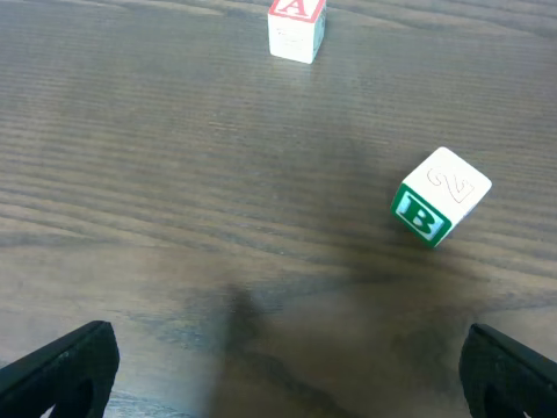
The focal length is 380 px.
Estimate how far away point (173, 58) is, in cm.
25.3
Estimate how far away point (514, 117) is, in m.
0.227
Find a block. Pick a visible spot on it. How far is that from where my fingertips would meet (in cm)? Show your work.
Where the fingertips would meet: pixel (282, 343), depth ≈ 9.5 cm
Block: pixel (447, 186), depth ≈ 17.2 cm
Ahead = object depth − fingertip depth = 17.2 − 9.5 = 7.7 cm
Right of the fingertips ≈ 7.5 cm
Down from the fingertips ≈ -4.4 cm
Straight-line distance = √(ahead² + right² + down²) = √(7.7² + 7.5² + (-4.4)²) = 11.6 cm
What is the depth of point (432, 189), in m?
0.172
